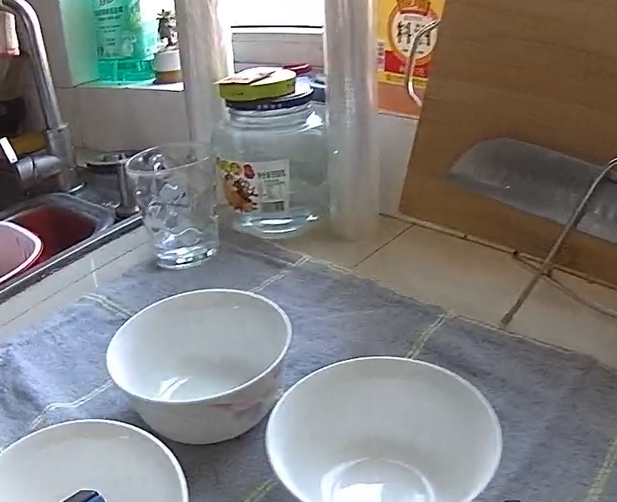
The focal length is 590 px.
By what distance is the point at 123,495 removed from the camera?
261 mm

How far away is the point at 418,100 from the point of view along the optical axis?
52.2 centimetres

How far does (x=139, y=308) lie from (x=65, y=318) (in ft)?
0.21

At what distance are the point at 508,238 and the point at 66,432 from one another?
0.32 m

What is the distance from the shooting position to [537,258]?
15.99 inches

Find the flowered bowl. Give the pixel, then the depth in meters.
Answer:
[384,455], 0.302 meters

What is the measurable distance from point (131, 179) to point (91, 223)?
0.20 meters

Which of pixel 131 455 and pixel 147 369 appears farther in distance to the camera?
pixel 147 369

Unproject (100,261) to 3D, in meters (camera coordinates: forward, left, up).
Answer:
(0.545, 0.197, -0.005)

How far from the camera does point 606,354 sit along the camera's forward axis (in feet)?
1.25

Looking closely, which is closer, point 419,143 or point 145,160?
point 419,143

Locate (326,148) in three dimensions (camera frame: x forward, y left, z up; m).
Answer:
(0.537, -0.016, 0.093)

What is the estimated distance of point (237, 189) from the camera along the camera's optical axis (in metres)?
0.55

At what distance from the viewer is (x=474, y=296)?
0.46 m

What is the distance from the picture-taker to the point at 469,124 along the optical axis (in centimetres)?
42.9

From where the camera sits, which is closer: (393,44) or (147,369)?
(147,369)

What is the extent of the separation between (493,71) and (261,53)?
41.1 centimetres

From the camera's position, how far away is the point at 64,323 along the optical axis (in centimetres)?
44.3
